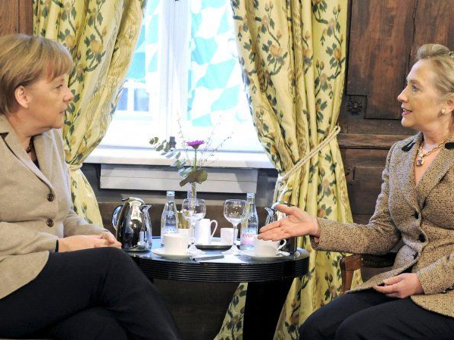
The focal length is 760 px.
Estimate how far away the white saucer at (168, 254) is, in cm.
261.7
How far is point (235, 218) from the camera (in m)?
2.816
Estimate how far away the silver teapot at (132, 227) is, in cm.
272.5
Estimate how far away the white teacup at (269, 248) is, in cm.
268.8
